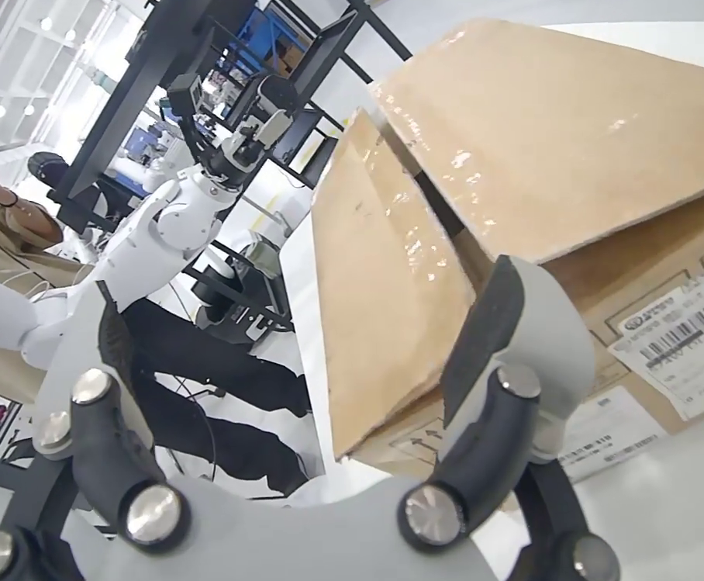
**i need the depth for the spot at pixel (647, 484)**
About 0.244 metres

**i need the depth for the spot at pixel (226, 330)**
About 1.713 metres

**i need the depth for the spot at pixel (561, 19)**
About 1.421 metres

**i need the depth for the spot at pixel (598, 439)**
About 0.233 metres

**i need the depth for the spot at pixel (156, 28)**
About 0.666 metres

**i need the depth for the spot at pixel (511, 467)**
About 0.071 metres

